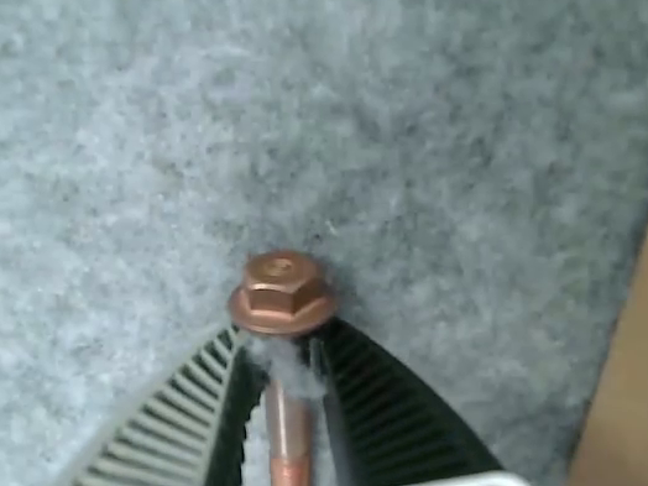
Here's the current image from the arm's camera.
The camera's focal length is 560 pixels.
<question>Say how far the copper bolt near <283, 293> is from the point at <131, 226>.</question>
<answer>3 centimeters</answer>
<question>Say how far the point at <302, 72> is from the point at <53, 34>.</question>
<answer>4 centimeters</answer>
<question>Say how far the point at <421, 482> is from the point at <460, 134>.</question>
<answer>6 centimeters</answer>
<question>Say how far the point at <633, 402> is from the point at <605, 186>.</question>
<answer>4 centimeters</answer>
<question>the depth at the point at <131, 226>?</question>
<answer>11 centimeters</answer>
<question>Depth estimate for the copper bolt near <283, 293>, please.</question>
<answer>10 centimeters</answer>
